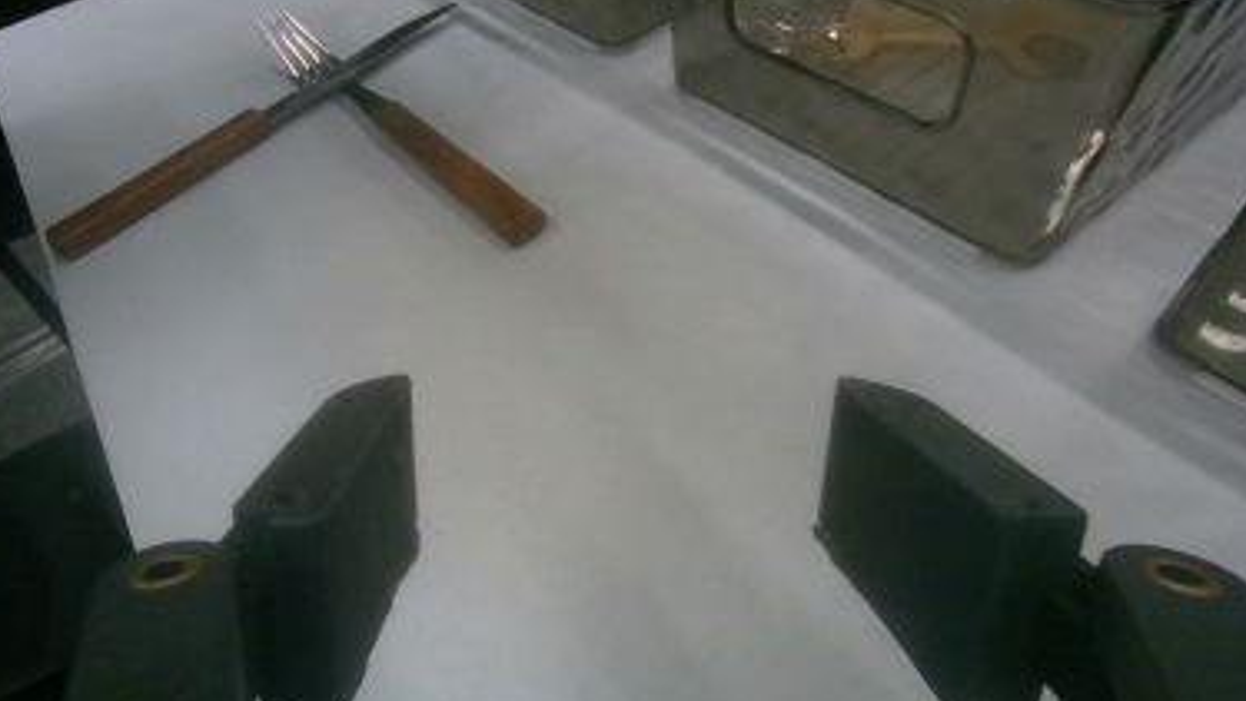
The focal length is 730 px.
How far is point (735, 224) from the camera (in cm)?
23.4
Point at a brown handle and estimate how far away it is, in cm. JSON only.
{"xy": [101, 217], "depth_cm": 28.2}
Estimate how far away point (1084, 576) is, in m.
0.068
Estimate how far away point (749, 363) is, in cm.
20.1
